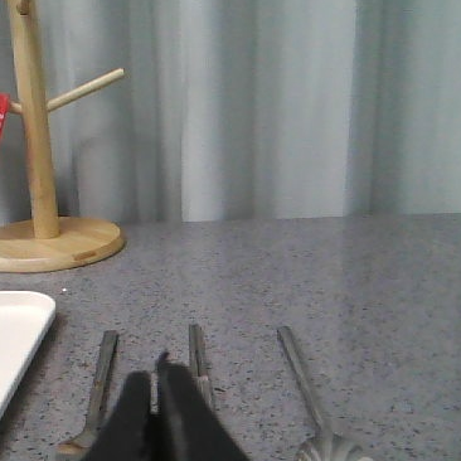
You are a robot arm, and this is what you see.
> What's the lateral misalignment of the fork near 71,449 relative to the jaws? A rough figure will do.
left: 4cm
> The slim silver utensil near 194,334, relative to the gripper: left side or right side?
right
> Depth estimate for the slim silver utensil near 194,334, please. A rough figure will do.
41cm
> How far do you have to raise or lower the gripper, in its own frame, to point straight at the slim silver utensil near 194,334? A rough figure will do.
down: 13cm
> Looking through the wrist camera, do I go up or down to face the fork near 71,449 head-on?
down
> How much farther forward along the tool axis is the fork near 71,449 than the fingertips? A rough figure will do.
13cm
